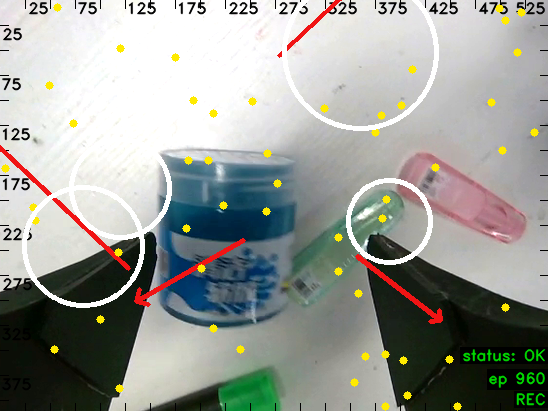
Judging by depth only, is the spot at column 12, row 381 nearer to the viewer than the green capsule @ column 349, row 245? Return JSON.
{"result": true}

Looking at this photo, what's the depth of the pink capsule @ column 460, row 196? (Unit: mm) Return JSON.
{"result_mm": 214}

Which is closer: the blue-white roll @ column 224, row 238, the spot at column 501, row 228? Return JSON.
{"result": "blue-white roll @ column 224, row 238"}

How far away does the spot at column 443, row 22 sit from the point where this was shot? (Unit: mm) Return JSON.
{"result_mm": 204}

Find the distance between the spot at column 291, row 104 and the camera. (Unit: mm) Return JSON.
{"result_mm": 205}

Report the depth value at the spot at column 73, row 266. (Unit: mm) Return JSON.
{"result_mm": 106}

